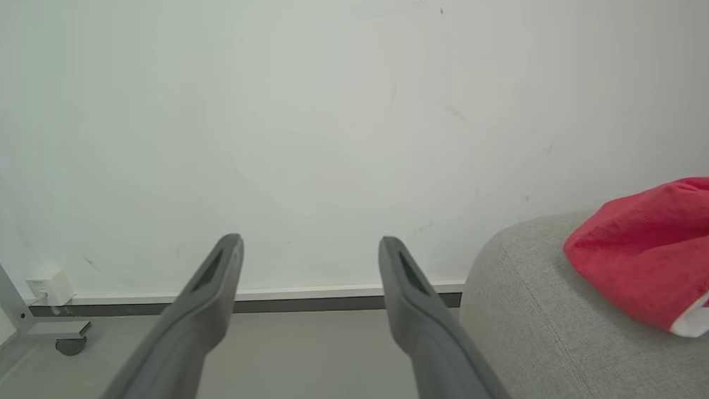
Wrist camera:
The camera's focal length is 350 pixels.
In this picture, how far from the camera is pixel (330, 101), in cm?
Close to 62.7 cm.
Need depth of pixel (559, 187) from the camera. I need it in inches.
26.4 in or so.
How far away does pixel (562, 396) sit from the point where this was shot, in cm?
Roughly 26.5 cm from the viewpoint.
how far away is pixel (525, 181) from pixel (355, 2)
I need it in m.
My estimate is 0.430 m.
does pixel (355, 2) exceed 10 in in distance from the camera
yes
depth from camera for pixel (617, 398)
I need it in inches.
That's 9.4 in.
